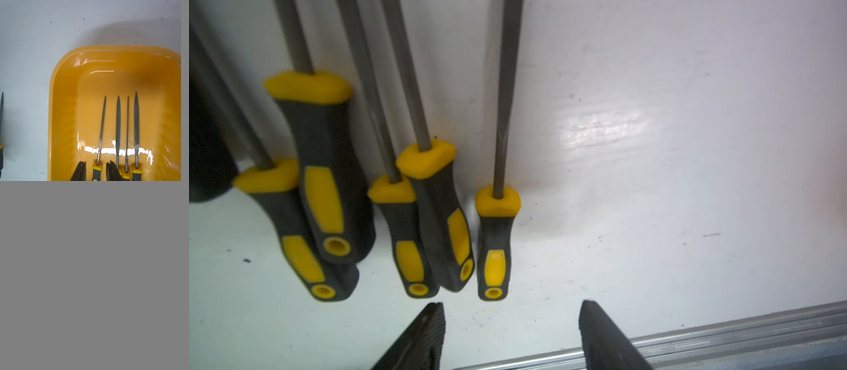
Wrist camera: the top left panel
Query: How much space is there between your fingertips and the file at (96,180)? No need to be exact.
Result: roughly 13 cm
